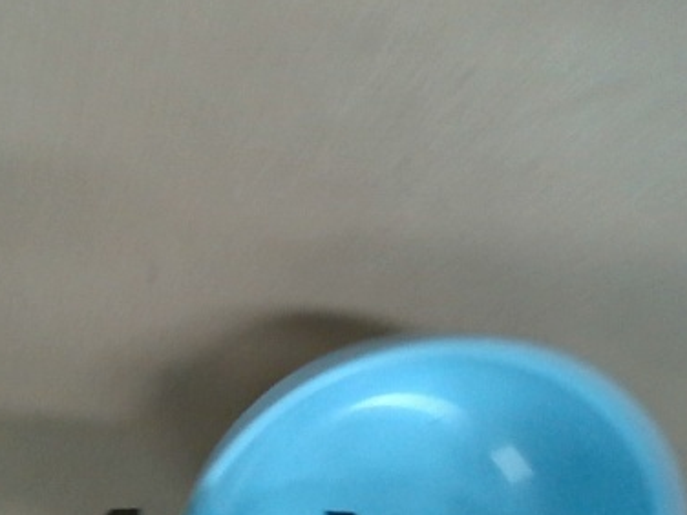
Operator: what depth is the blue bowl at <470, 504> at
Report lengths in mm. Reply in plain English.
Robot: Maybe 206 millimetres.
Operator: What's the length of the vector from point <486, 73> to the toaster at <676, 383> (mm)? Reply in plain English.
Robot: No toaster in view, so I can't say.
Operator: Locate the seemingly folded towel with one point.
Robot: I can't find the seemingly folded towel in this picture.
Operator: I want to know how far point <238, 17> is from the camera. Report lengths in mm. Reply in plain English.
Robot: 192 millimetres.
